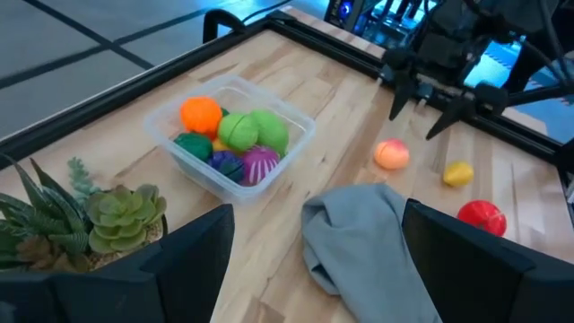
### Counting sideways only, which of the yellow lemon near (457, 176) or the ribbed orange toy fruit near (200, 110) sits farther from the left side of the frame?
The yellow lemon

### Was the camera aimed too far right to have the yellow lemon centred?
No

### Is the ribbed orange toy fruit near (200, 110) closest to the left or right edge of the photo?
Left

